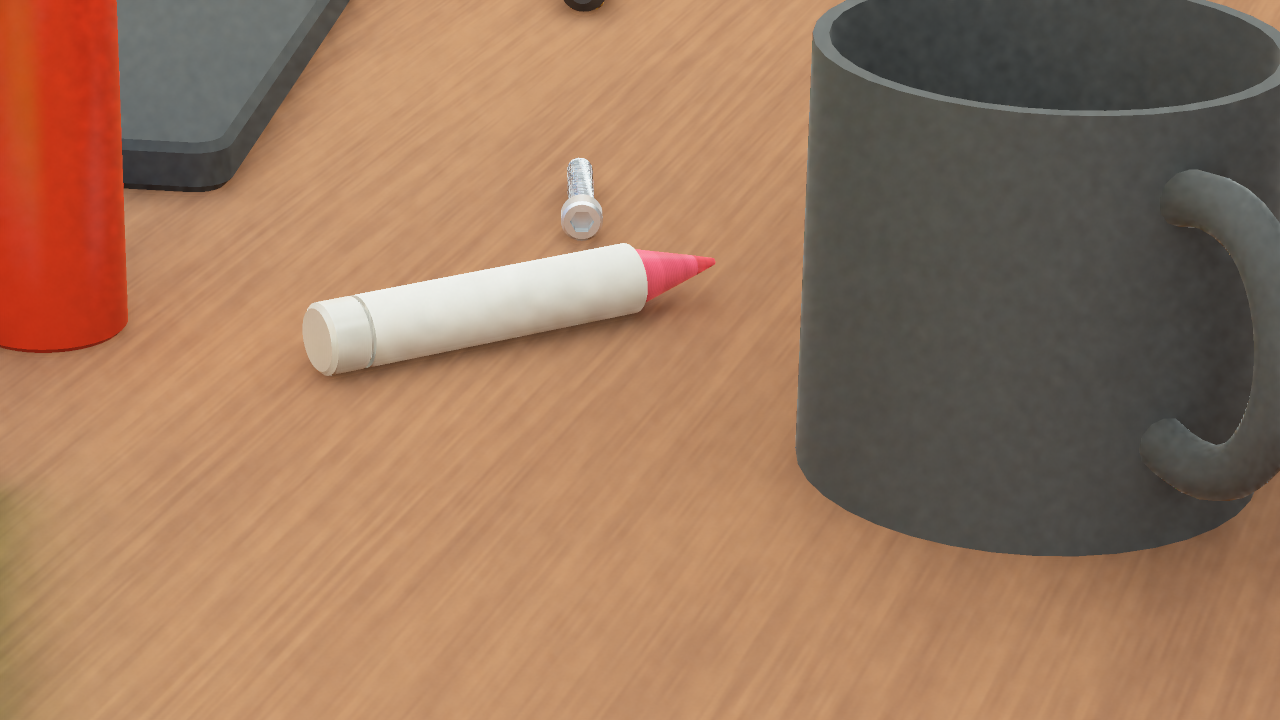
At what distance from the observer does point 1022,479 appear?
616mm

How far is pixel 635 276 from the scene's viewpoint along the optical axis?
719 mm

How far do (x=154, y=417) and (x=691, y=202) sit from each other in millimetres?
169

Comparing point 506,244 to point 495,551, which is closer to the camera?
point 495,551

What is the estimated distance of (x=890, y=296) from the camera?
2.019 ft

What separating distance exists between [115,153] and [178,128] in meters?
0.103

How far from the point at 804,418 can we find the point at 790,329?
7.4 centimetres

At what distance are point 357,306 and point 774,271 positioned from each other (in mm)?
107

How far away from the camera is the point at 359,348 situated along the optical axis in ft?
2.256

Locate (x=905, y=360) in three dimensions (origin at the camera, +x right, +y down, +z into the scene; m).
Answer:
(0.047, 0.000, 0.617)

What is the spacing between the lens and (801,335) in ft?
2.138

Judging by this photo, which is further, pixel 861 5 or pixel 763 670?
pixel 861 5

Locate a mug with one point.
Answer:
(1041,270)

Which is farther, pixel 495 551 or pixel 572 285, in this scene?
pixel 572 285

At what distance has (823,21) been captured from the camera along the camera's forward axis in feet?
2.100

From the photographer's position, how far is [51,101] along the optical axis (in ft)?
2.233

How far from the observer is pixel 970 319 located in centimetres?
60.8

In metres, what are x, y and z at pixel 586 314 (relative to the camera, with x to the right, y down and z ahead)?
(-0.011, -0.009, 0.716)
